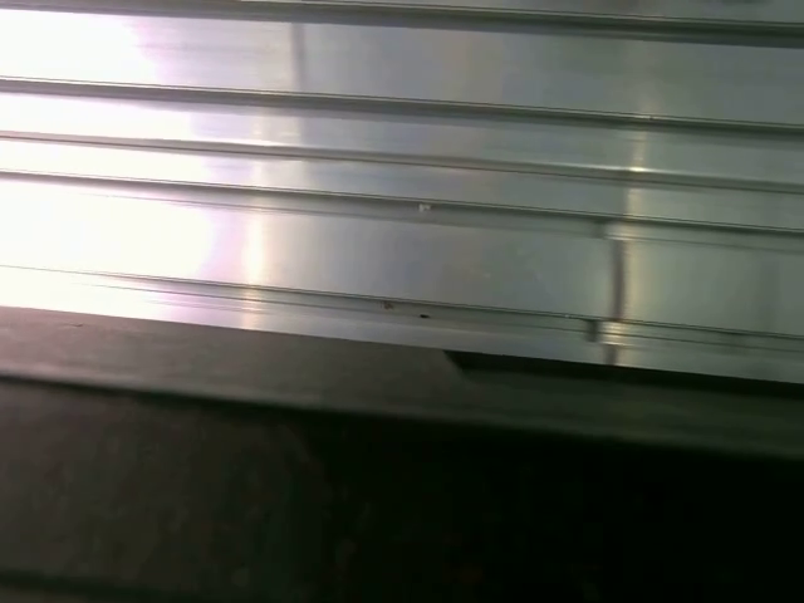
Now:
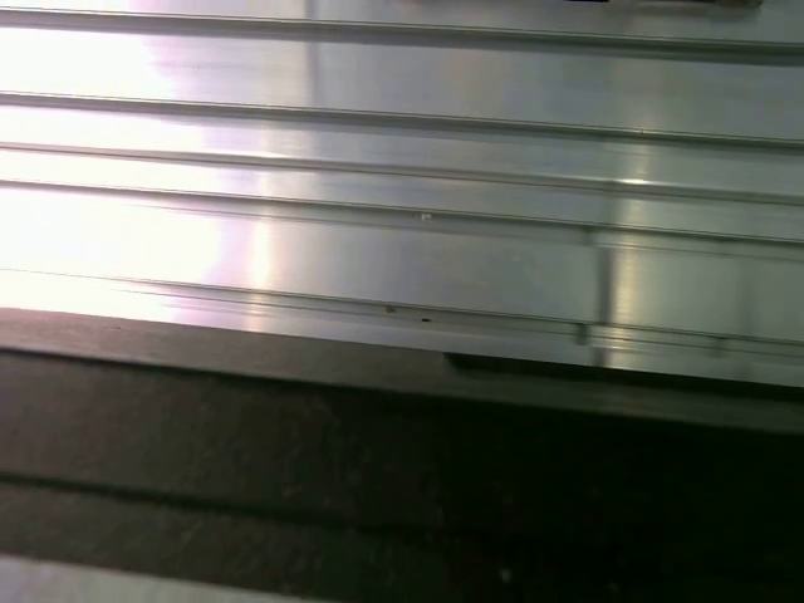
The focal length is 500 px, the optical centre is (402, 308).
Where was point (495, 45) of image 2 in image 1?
[490, 27]
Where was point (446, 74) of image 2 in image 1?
[440, 57]
